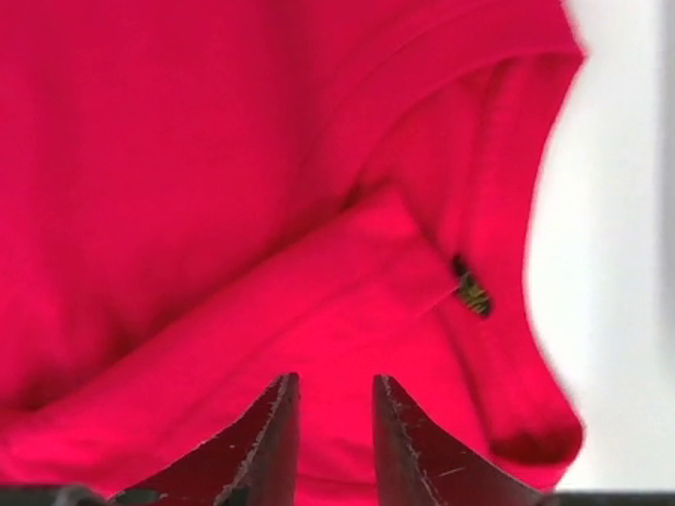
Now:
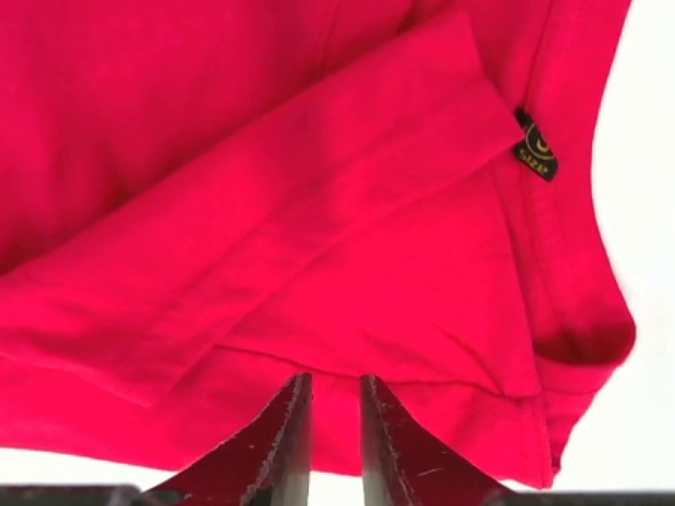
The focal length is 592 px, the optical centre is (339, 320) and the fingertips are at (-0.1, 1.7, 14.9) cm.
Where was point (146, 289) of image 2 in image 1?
[149, 421]
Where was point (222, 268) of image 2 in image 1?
[211, 401]
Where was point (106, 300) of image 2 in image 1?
[116, 432]
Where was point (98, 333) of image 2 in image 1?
[111, 459]
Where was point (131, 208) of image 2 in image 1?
[136, 355]
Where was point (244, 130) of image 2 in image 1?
[223, 291]
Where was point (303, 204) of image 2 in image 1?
[277, 345]
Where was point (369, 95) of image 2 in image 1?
[325, 258]
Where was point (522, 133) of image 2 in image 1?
[459, 280]
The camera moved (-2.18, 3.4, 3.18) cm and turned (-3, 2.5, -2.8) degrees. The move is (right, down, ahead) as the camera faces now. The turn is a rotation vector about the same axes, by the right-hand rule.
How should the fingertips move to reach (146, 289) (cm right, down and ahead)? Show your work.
Same point in image 1: (149, 421)
Lens distortion: small
Without the rotation = (149, 421) rotated by (3, -2.5, 2.8) degrees = (118, 381)
Parallax in y = 381 − 289 = 92 px
Pixels from centre = 381 − 320 = 61 px
Depth = (focal length × move down − pixels from centre × move ahead) ÷ parallax = (592 × 3.4 − 61 × 3.18) ÷ 92 = (2012.8 − 193.98) ÷ 92 = 1818.82 ÷ 92 = 19.8 cm
Right of the camera = (x − centre x) × depth ÷ focal length = (146 − 339) × 19.8 ÷ 592 = -6.5 cm
Down from the camera = (y − centre y) × depth ÷ focal length = (289 − 320) × 19.8 ÷ 592 = -1.0 cm
Offset = (right, down, depth) − fingertips = (-6.5, -1.0, 19.8) − (-0.1, 1.7, 14.9) = (-6.4, -2.7, 4.9) cm
Is that point where the fingertips would close? no
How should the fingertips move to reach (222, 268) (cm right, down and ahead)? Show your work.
Same point in image 1: (211, 401)
Lens distortion: small
Without the rotation = (211, 401) rotated by (3, -2.5, 2.8) degrees = (181, 363)
Parallax in y = 363 − 268 = 95 px
Pixels from centre = 363 − 320 = 43 px
Depth = (focal length × move down − pixels from centre × move ahead) ÷ parallax = (592 × 3.4 − 43 × 3.18) ÷ 95 = (2012.8 − 136.74) ÷ 95 = 1876.06 ÷ 95 = 19.7 cm
Right of the camera = (x − centre x) × depth ÷ focal length = (222 − 339) × 19.7 ÷ 592 = -3.9 cm
Down from the camera = (y − centre y) × depth ÷ focal length = (268 − 320) × 19.7 ÷ 592 = -1.7 cm
Offset = (right, down, depth) − fingertips = (-3.9, -1.7, 19.7) − (-0.1, 1.7, 14.9) = (-3.8, -3.4, 4.8) cm
Is that point where the fingertips would close? no
